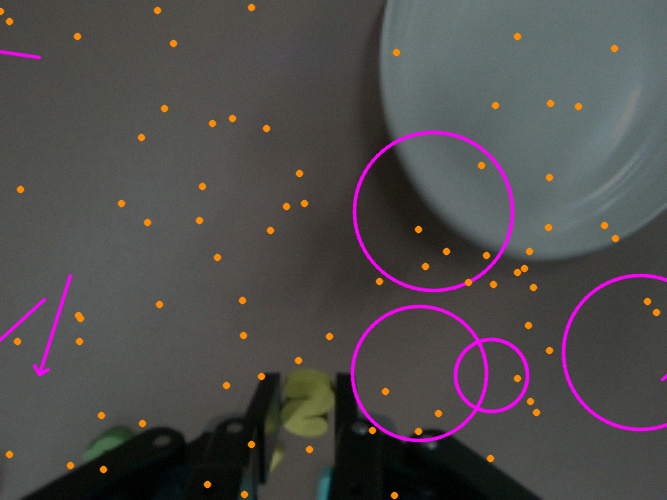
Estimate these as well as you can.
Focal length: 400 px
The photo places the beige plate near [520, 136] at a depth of 22.1 centimeters.
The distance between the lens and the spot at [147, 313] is 22.2 centimeters.
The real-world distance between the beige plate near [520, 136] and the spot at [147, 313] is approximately 22.8 centimeters.
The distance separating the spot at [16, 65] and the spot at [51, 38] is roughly 2.1 centimeters.
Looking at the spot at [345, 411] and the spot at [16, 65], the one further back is the spot at [16, 65].
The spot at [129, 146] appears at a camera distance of 20.2 centimeters.
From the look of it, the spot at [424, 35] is 20.0 centimeters from the camera.
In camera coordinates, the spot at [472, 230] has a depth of 20.8 centimeters.
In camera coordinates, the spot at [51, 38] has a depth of 18.8 centimeters.
